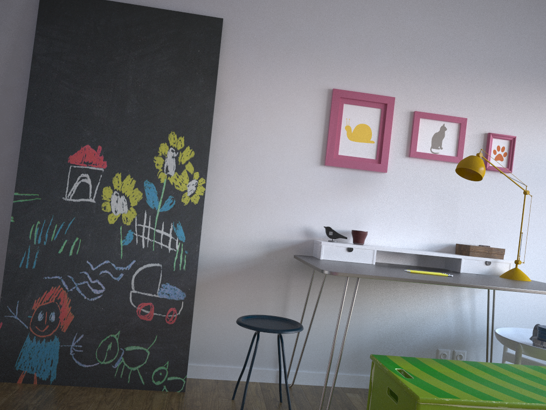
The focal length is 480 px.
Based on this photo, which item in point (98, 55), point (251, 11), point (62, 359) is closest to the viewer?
point (62, 359)

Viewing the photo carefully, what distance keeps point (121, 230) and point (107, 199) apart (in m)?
0.17

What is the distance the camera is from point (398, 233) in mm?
2827

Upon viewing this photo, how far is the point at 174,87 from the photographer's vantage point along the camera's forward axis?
8.55 feet

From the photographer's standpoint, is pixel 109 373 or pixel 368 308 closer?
pixel 109 373

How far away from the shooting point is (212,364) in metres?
2.68

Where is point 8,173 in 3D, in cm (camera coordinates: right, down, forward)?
(-141, -16, 256)

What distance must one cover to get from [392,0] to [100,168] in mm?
1908

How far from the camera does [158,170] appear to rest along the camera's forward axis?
8.35 ft

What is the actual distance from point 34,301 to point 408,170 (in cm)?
217

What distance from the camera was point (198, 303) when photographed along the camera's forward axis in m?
2.67

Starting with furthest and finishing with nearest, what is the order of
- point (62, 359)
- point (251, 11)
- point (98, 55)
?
1. point (251, 11)
2. point (98, 55)
3. point (62, 359)

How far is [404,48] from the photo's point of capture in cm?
285

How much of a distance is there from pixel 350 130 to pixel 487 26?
3.46 ft

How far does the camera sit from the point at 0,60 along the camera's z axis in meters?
2.57

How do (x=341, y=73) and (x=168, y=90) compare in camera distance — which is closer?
(x=168, y=90)

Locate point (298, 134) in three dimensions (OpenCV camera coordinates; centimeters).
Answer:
(15, -40, 276)

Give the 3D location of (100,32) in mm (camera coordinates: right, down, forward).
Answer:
(-915, -911, 2587)

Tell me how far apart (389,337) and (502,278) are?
72 cm

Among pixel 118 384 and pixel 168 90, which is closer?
pixel 118 384

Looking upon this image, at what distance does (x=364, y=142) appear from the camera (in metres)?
2.80

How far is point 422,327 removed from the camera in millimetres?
2838

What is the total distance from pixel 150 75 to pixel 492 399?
7.19ft
